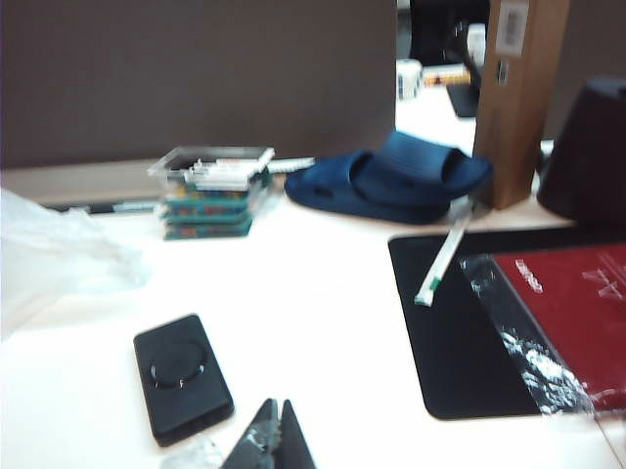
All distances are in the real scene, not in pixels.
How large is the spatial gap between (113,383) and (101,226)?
0.359 meters

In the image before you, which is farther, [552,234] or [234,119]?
[234,119]

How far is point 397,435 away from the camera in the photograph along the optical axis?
1.211 ft

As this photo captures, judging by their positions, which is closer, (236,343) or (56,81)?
(236,343)

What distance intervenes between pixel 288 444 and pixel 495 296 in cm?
46.0

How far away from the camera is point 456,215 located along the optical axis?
0.654 metres

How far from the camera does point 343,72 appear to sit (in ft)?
2.425

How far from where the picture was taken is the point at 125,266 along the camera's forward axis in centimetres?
61.3

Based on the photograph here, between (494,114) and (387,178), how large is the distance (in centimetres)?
16.7

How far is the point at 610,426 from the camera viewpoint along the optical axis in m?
0.358

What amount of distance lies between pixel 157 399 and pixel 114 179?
1.759ft

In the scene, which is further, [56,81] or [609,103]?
[56,81]

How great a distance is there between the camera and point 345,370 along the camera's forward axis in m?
0.429

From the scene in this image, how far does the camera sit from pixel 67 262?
603 millimetres

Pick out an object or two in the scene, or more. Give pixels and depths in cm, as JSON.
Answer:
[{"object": "power bank", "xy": [181, 375], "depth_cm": 41.5}, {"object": "black mat", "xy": [460, 322], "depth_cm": 46.5}, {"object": "red book", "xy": [577, 303], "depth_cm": 47.1}, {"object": "cardboard box", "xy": [518, 99], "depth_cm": 57.3}]

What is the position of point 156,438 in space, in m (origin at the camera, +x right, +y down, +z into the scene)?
(-0.134, 0.170, 0.371)

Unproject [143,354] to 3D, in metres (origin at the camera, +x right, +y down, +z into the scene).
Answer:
(-0.175, 0.121, 0.447)

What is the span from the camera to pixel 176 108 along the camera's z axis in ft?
2.543
